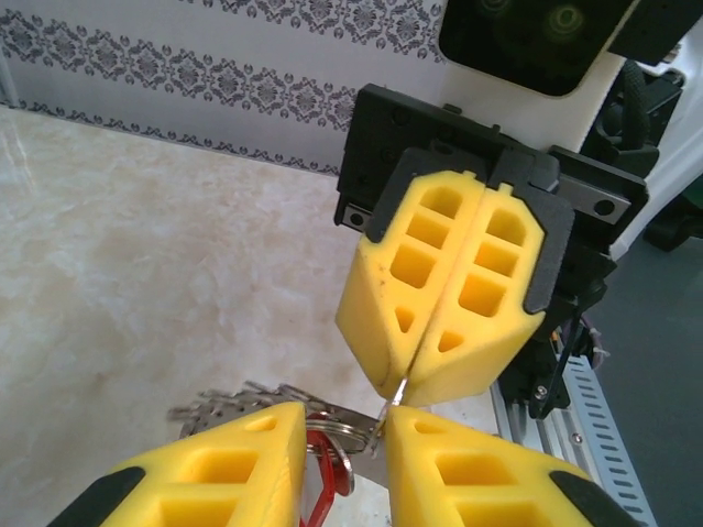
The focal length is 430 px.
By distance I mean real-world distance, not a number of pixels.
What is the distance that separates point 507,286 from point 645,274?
0.666 metres

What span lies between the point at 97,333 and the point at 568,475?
419mm

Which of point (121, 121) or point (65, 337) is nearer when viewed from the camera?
point (65, 337)

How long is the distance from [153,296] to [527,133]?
0.390 meters

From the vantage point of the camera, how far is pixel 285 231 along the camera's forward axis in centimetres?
54.3

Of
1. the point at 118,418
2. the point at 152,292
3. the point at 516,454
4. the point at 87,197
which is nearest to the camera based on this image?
the point at 516,454

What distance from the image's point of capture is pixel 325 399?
38.9 centimetres

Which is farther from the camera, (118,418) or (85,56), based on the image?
(85,56)

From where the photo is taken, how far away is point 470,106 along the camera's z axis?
0.147 m

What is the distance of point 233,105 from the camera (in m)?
0.670

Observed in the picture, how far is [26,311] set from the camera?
386 mm

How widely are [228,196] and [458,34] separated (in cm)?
48.4

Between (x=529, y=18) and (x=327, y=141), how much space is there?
1.995 ft

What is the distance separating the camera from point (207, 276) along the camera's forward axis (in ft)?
1.522

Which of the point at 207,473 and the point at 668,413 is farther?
the point at 668,413

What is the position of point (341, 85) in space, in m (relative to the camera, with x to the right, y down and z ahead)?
(-0.015, -0.263, 0.640)

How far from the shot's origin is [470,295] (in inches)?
4.48

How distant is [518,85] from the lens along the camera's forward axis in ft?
0.434

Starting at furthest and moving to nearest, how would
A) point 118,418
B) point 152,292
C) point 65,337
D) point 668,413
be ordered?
point 668,413 > point 152,292 > point 65,337 > point 118,418

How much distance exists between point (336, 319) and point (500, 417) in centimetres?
35.1

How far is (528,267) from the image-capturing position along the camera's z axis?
11.3 cm

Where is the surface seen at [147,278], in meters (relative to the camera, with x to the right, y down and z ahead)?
(-0.211, 0.016, 0.444)

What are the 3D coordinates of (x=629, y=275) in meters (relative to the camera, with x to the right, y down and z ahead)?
(0.407, 0.018, 0.634)
